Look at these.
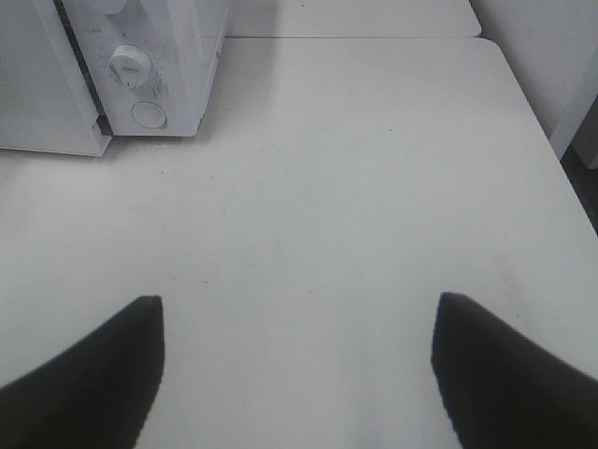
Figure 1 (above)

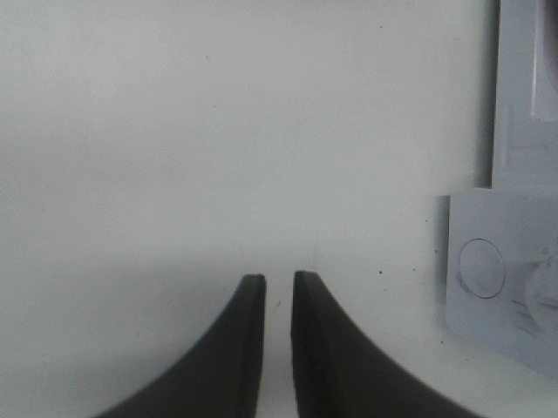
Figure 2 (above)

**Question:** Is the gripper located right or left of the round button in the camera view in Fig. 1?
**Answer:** right

